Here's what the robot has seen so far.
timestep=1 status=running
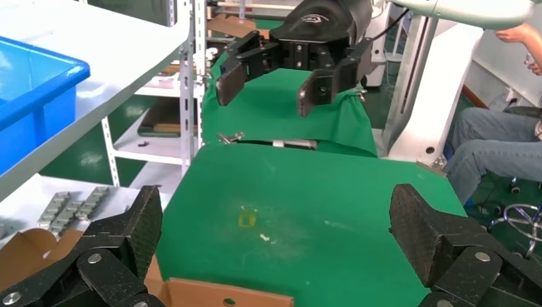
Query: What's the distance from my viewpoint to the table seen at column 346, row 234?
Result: approx. 65.5 cm
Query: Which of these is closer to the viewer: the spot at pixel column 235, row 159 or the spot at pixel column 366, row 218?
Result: the spot at pixel column 366, row 218
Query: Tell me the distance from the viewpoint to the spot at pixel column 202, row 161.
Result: approx. 81.2 cm
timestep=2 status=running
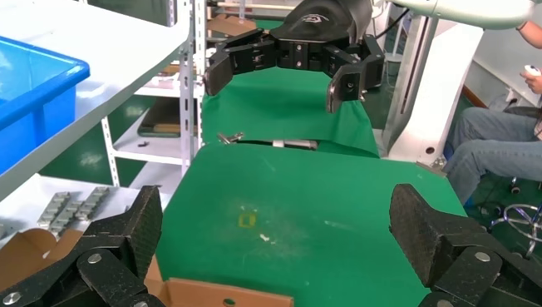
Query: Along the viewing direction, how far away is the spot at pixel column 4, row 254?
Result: approx. 43.6 cm
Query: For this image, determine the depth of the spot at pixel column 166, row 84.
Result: approx. 135.5 cm
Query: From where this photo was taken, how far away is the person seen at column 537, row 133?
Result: approx. 159.2 cm
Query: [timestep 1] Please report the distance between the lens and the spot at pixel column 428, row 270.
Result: approx. 12.6 cm
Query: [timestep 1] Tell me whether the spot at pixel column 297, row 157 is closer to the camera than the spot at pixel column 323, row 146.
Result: yes
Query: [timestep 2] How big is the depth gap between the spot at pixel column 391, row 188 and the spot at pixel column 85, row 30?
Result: approx. 16.3 cm
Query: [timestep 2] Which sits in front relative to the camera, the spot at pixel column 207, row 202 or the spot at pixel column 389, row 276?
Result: the spot at pixel column 389, row 276
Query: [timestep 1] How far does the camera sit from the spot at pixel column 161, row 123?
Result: approx. 179.2 cm
